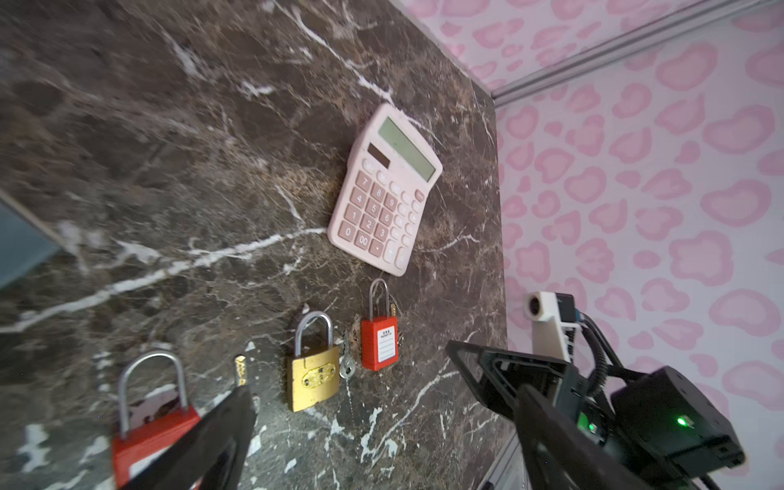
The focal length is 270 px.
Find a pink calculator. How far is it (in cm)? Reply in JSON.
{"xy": [396, 167], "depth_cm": 30.7}
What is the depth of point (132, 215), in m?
0.164
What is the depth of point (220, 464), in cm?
8.0
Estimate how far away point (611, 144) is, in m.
0.548
